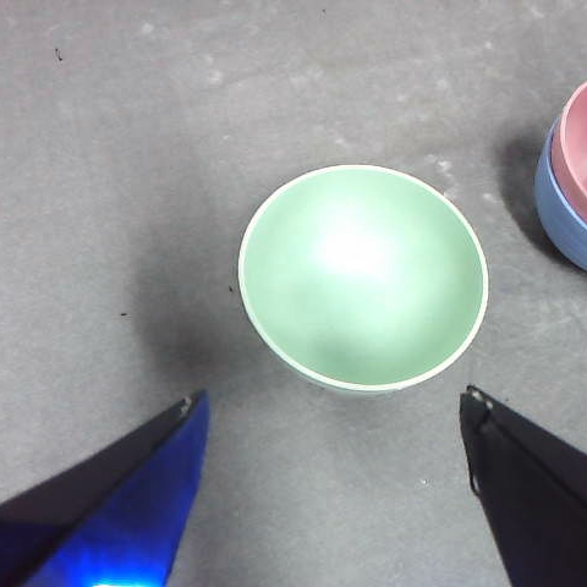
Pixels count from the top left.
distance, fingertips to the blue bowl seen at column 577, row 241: 0.304 m
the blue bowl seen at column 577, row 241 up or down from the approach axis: down
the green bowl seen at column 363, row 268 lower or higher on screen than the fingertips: higher
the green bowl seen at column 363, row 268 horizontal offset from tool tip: 0.021 m to the right
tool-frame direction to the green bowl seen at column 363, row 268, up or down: down
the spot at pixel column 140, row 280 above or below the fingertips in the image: above
